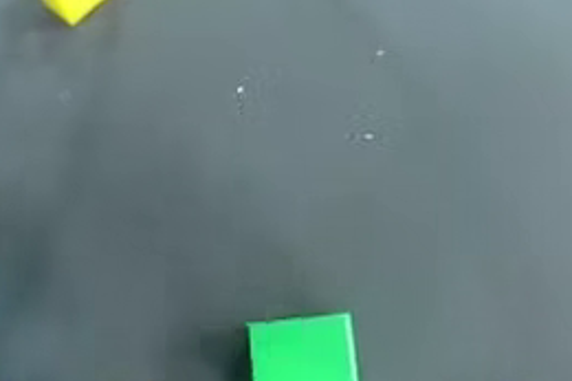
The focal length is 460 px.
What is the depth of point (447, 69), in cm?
18.9
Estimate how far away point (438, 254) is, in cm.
16.8
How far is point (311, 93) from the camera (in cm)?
18.0
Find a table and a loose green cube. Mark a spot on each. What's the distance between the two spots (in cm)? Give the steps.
Table: pixel (482, 89), depth ~ 18.8 cm
Loose green cube: pixel (306, 368), depth ~ 12.6 cm
Offset in the image plane ~ 12.5 cm
Depth offset = 18.8 - 12.6 = 6.2 cm
Distance = sqrt(offset in the image plane**2 + depth offset**2) = sqrt(12.5**2 + 6.2**2) = 14.0 cm
